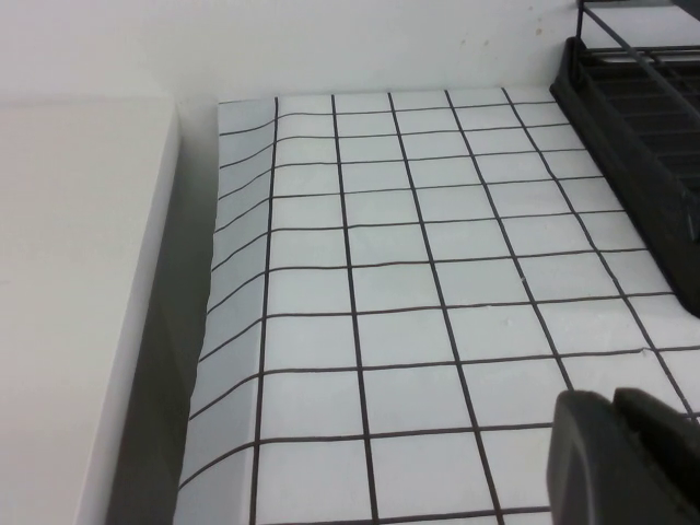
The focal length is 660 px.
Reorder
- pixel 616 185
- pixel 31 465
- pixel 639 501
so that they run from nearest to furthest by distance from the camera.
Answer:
pixel 639 501 < pixel 31 465 < pixel 616 185

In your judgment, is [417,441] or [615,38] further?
[615,38]

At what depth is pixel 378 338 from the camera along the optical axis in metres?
0.375

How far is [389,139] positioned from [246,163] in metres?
0.121

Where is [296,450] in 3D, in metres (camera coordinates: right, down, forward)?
(-0.026, 0.086, 0.318)

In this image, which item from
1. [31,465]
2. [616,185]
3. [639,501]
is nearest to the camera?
[639,501]

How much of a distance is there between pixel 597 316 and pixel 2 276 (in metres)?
0.364

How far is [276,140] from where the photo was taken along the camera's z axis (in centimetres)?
55.5

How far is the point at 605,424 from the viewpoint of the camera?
0.322 feet

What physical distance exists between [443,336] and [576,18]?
14.07 inches

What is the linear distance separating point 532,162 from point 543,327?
7.46 inches

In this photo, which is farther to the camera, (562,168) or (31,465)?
(562,168)

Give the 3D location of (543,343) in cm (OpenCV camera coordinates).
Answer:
(10.6, 4.2, 37.1)

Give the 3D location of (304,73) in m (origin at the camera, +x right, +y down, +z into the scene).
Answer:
(-0.043, -0.174, 0.596)

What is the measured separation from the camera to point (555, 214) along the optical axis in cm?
47.0

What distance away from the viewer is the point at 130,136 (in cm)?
56.3

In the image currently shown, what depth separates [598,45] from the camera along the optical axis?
59.6 centimetres

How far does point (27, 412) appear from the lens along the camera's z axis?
0.337 m

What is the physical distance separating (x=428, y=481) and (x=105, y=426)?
163mm

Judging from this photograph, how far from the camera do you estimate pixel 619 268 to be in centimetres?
42.3

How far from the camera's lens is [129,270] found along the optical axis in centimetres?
42.5

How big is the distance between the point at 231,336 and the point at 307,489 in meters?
0.115
